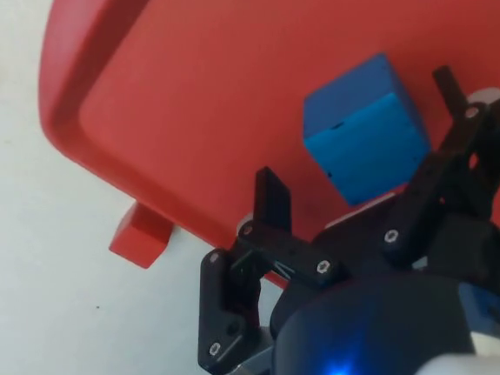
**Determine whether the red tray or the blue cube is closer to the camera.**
The blue cube.

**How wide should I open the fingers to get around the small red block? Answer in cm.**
3.4 centimeters.

